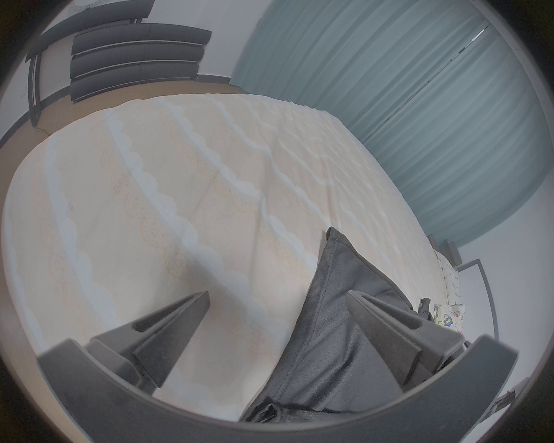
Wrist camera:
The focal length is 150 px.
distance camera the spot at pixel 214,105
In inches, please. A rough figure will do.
About 8 inches

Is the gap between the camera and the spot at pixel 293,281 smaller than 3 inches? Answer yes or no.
No

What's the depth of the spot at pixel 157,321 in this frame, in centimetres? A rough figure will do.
About 5 centimetres

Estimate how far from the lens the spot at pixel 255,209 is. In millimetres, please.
About 149 millimetres

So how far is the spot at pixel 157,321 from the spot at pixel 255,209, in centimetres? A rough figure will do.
About 12 centimetres

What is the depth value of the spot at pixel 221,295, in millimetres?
About 97 millimetres

